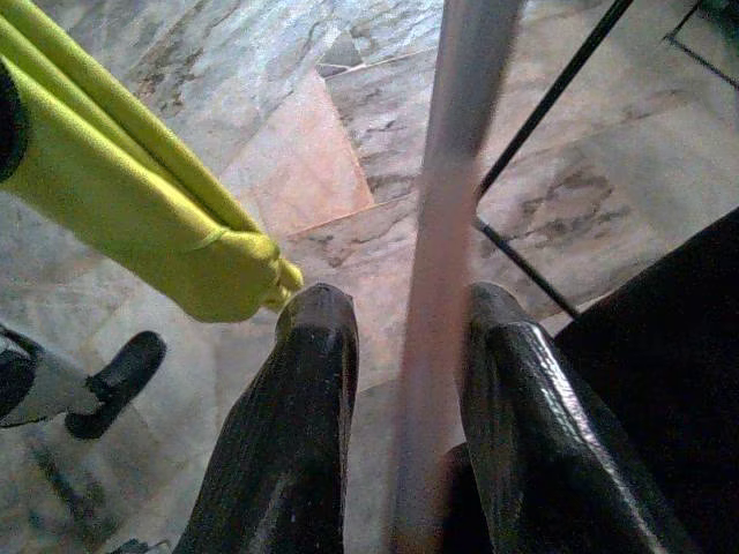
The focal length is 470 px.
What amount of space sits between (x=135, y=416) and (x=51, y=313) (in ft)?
0.737

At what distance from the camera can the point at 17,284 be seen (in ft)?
2.522

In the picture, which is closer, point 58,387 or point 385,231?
point 58,387

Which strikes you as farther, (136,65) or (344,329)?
(136,65)

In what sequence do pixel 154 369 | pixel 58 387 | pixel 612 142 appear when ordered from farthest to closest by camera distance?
pixel 612 142, pixel 154 369, pixel 58 387

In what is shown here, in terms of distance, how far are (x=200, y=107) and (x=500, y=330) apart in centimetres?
92.5

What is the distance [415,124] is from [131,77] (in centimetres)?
54.9

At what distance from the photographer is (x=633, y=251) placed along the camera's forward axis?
31.87 inches

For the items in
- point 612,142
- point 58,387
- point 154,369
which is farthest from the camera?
point 612,142

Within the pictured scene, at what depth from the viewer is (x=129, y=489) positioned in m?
0.686

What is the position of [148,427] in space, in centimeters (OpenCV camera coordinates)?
(-33.8, 23.4, 71.0)

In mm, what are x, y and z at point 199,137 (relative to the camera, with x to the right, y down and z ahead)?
(-314, -250, 855)

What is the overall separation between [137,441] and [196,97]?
2.008ft

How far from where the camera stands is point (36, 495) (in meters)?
0.681

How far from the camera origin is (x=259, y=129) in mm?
863

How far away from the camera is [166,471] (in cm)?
69.4

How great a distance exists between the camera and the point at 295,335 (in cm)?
7.3

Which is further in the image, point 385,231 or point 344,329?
point 385,231

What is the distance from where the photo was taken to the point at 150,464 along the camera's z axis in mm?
696

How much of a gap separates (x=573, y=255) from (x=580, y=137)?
0.240m

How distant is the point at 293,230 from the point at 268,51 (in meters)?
0.383

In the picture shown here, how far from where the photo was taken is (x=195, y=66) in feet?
2.945

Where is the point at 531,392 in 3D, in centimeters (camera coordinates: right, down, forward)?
(2.2, 1.6, 6.4)
